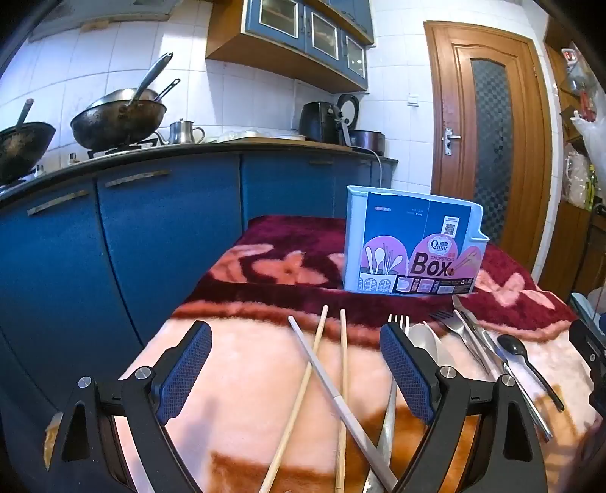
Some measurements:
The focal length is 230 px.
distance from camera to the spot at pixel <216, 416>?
roughly 4.7 inches
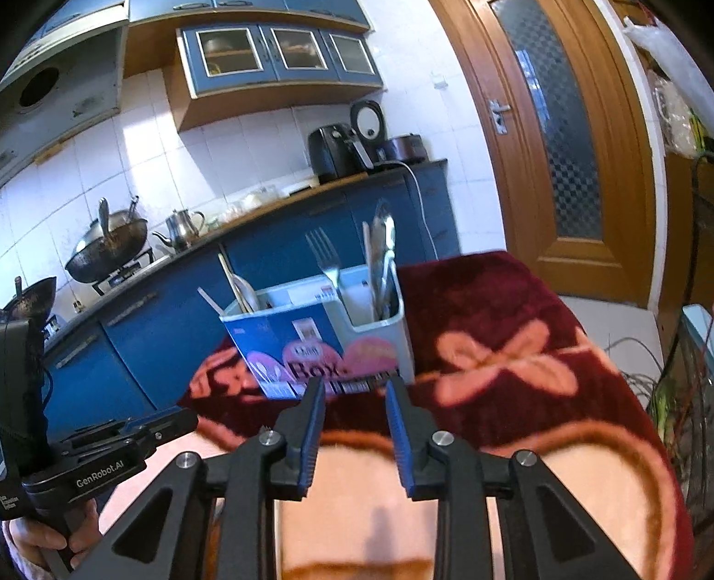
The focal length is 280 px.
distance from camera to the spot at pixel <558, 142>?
roughly 36.2 inches
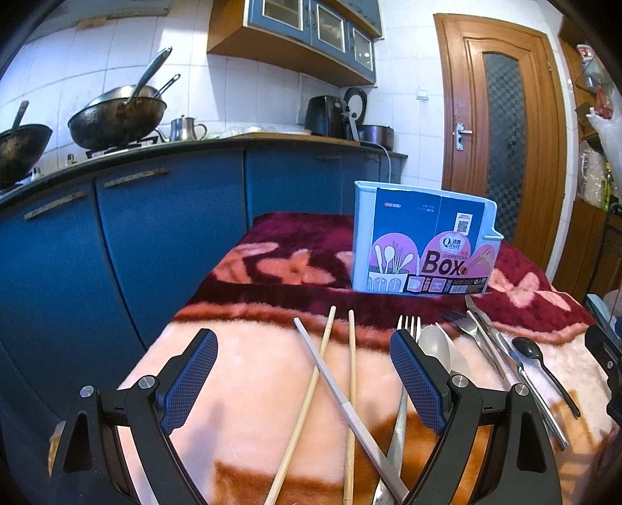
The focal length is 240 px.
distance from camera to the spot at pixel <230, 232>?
roughly 24.1 inches
